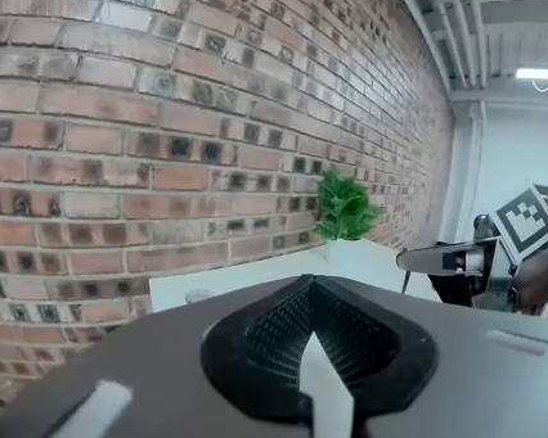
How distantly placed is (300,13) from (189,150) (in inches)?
20.33

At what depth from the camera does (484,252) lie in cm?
13.9

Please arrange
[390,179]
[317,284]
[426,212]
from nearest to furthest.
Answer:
[317,284], [390,179], [426,212]

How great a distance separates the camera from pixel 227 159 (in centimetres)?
43.2

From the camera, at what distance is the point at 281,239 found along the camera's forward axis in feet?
1.95

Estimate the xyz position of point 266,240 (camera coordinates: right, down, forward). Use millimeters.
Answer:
(-21, 63, 566)

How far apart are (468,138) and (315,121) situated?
3.34m

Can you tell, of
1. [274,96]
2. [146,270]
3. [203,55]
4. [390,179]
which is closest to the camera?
[203,55]

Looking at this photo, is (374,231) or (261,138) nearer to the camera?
(261,138)

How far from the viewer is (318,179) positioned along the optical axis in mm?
612

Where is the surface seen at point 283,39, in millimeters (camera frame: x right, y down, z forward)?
(6, -477, 388)

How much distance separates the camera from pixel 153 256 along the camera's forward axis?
406 millimetres

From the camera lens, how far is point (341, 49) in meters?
0.50

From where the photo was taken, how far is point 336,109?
1.863 ft

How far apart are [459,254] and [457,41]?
242.2 cm

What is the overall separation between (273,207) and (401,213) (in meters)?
1.09

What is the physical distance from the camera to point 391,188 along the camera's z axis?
0.97 meters

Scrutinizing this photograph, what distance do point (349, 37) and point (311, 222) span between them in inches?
28.29

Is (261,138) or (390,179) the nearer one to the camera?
(261,138)

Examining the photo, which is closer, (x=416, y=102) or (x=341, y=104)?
(x=341, y=104)

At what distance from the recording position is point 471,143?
1.87 meters

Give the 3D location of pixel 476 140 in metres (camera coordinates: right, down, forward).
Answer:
(3.013, -1.068, 1.796)

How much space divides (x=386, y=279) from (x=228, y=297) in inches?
21.52
